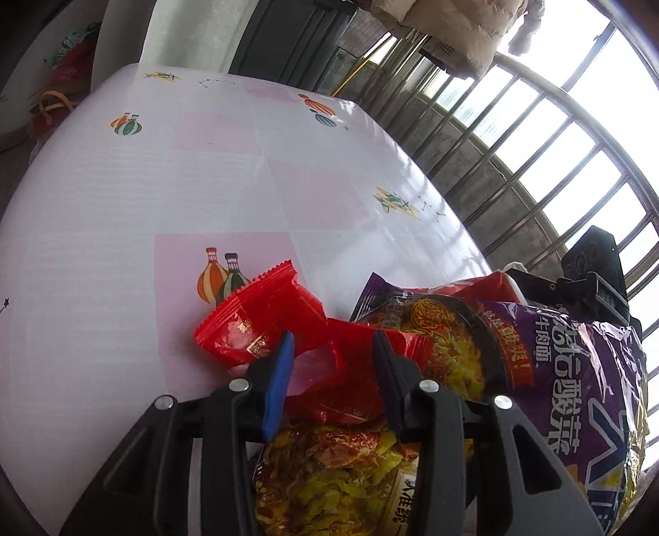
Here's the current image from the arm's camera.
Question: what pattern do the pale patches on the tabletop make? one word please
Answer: checkered

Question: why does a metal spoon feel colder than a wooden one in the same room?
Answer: metal conducts heat away from your hand faster than wood does, so it feels colder.

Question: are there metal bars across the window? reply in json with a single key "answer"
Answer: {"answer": "yes"}

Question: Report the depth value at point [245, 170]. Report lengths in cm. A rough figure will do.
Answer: roughly 20 centimetres

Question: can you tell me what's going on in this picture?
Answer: a gripper with black fingers is over some shiny red and purple food packets on a white and pink table, with a barred window behind.

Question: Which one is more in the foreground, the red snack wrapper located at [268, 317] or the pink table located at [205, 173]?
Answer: the red snack wrapper

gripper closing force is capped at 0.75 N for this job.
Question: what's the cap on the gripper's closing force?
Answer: the closing force is capped at 0.75 N.

